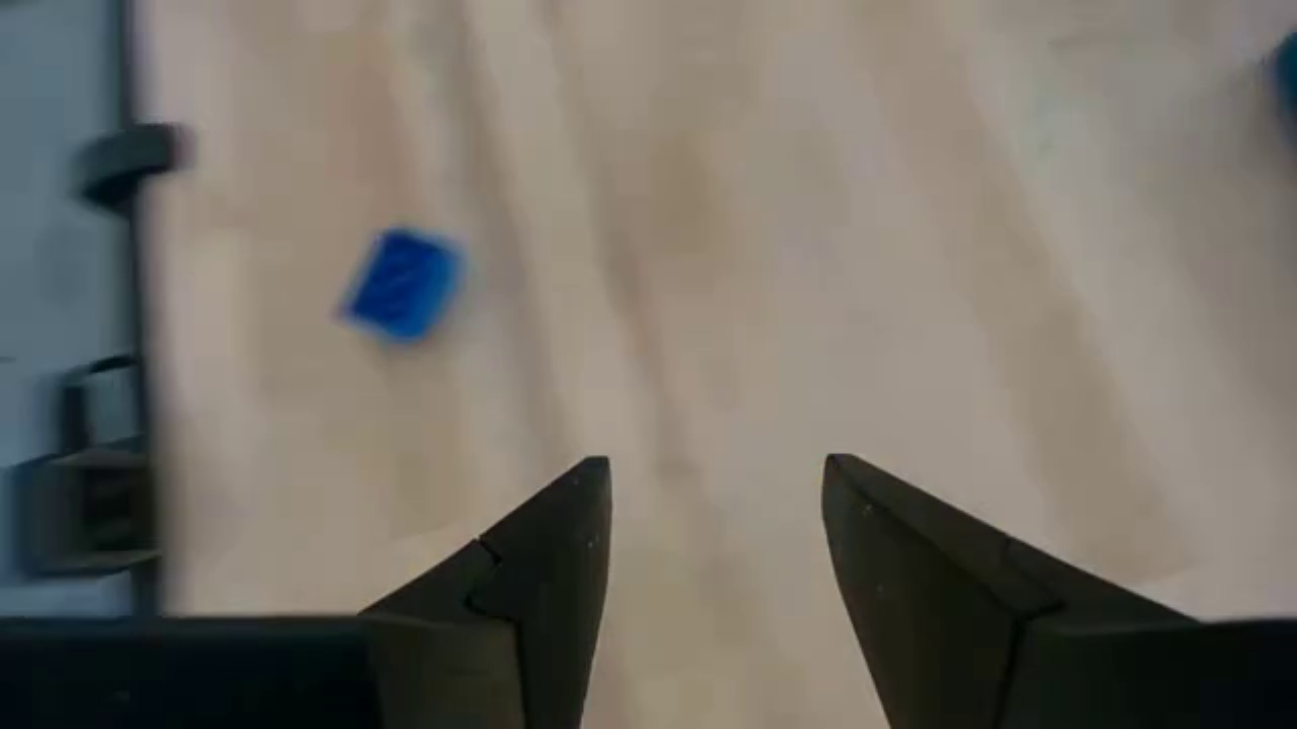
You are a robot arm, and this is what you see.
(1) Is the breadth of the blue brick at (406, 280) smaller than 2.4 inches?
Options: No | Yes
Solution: Yes
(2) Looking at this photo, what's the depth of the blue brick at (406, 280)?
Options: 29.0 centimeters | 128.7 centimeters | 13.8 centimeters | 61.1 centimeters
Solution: 29.0 centimeters
